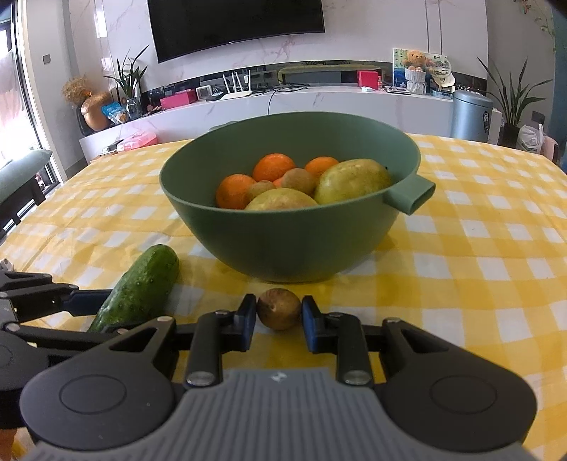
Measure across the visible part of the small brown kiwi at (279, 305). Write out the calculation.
True size ≈ 2.4 cm
Edge pixels: (279, 288), (279, 331)
Size in pixels = 331 - 288 = 43 px
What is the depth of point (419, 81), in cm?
127.7
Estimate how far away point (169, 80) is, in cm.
168.6
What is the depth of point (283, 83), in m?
1.614
